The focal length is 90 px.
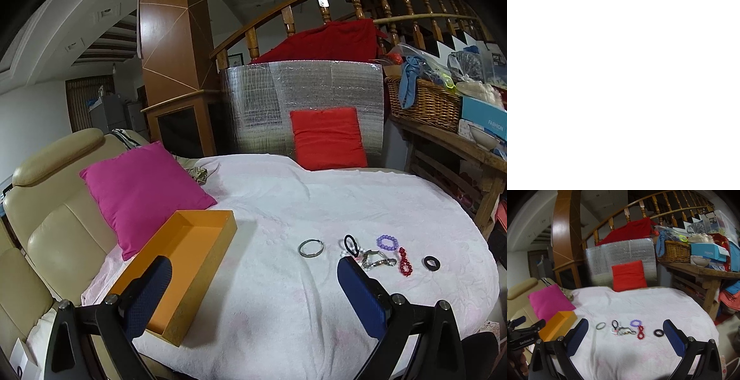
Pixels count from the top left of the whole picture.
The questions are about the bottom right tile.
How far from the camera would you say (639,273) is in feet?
3.533

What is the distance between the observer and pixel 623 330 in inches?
16.28

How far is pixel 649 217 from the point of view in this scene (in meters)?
0.915

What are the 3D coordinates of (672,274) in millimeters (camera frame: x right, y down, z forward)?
(698, -272, 1156)

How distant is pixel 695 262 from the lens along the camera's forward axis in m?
0.510

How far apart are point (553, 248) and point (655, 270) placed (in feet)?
5.127

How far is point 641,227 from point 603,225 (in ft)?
1.879

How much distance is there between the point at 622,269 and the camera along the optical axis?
3.708ft

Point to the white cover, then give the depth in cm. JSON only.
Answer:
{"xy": [638, 304], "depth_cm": 63.2}

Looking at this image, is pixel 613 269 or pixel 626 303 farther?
pixel 613 269

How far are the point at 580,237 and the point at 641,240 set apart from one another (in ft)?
3.185

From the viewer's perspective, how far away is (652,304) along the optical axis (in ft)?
1.923

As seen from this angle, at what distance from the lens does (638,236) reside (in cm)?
101.5

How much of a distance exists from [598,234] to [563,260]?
25.17 inches

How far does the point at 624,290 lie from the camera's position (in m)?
1.022

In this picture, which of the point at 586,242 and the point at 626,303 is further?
the point at 586,242

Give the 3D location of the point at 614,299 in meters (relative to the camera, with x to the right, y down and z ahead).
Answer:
(-0.088, 0.053, 0.771)
